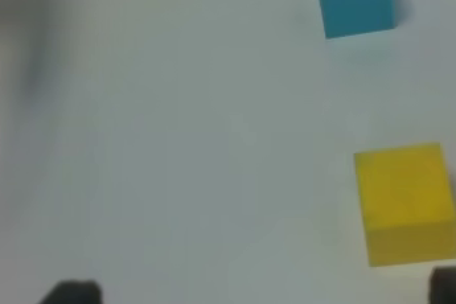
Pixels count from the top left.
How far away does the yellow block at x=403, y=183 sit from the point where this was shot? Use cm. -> 36.0 centimeters.
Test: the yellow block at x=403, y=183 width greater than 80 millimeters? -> No.
